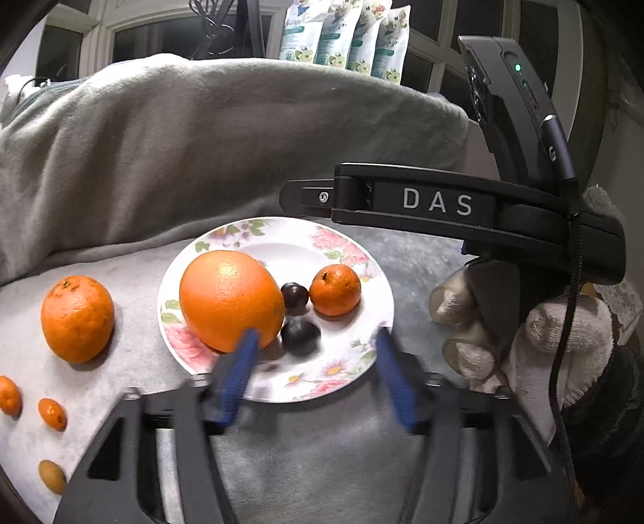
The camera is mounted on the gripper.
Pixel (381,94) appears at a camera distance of 24.3 cm.
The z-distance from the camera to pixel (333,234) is 23.8 cm.
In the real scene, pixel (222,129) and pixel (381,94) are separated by 19.4 cm, point to point.
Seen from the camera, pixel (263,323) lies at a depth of 13.7 cm.
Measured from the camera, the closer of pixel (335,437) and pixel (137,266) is pixel (335,437).
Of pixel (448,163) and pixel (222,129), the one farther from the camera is pixel (448,163).
